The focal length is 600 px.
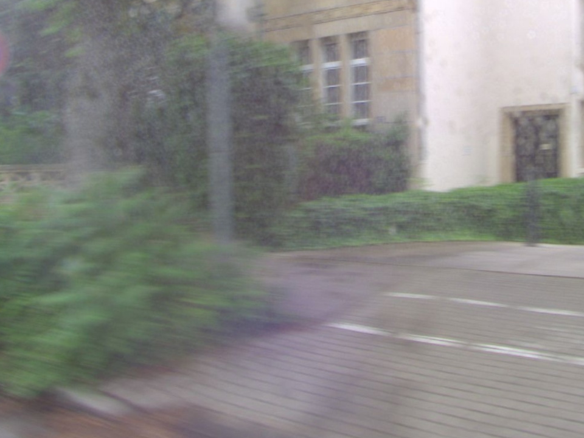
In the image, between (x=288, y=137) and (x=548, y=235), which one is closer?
(x=288, y=137)

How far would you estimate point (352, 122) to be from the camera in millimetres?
14069

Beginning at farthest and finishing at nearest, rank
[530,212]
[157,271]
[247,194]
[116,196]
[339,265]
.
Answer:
[530,212]
[247,194]
[339,265]
[116,196]
[157,271]

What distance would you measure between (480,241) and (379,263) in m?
3.71

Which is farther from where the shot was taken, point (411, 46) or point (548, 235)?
point (411, 46)

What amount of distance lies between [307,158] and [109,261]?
8635 millimetres

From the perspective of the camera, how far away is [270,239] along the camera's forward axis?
9339 millimetres

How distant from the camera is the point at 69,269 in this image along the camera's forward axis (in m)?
4.70

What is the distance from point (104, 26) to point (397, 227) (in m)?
6.11

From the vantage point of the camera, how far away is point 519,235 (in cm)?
1145

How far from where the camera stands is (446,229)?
10.6 m

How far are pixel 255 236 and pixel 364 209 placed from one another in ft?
6.65

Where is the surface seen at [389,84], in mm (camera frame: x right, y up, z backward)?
(2356, 3113, -14111)

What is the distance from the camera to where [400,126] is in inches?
550

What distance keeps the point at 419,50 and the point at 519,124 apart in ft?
20.7

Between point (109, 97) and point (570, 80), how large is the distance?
605 inches

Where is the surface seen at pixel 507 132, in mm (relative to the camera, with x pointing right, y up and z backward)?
(6927, 2655, -18361)

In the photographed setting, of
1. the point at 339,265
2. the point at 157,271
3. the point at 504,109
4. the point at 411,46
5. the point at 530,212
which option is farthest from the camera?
the point at 504,109

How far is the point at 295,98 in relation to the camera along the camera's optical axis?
8.95 metres

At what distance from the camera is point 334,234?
9.76 meters

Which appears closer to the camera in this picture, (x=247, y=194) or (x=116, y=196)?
(x=116, y=196)

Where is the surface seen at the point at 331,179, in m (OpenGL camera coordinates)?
(1.03, 0.99, -15.27)

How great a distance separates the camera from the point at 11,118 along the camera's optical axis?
1297cm
